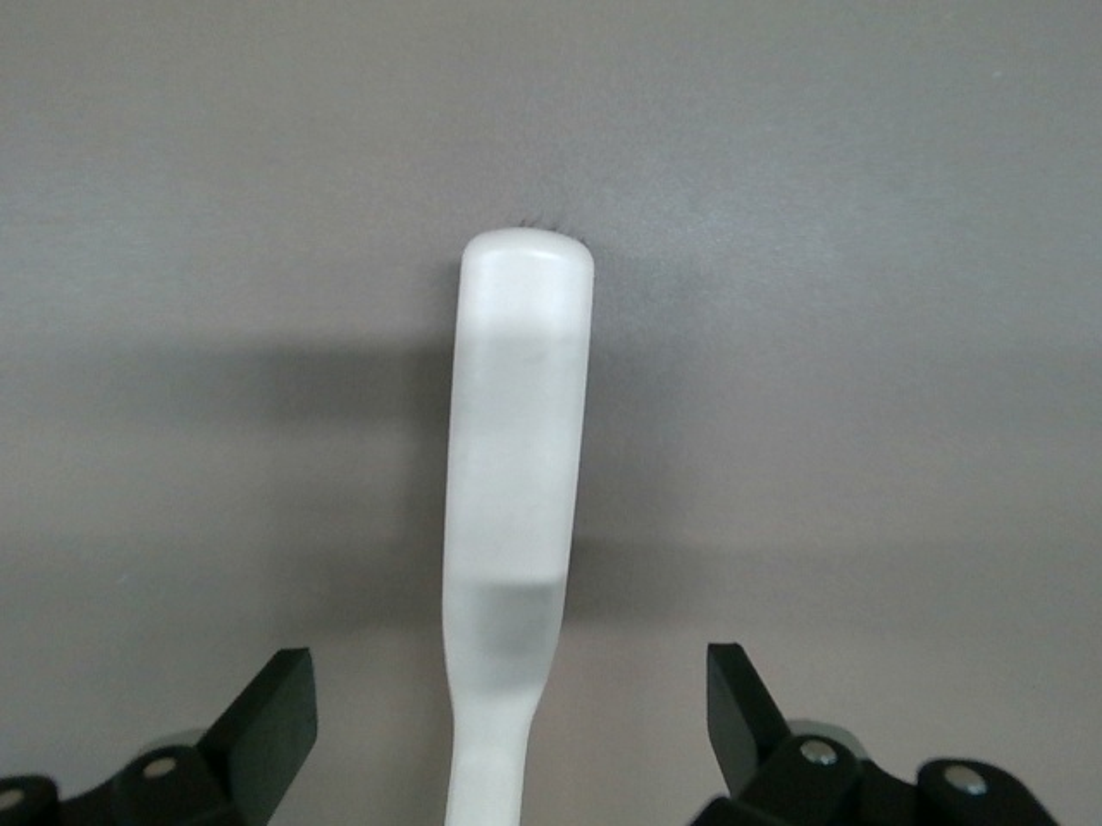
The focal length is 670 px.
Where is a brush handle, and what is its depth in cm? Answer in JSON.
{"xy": [526, 279], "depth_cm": 18.6}
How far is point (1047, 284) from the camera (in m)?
0.232
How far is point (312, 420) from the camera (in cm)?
24.1
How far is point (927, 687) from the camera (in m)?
0.254
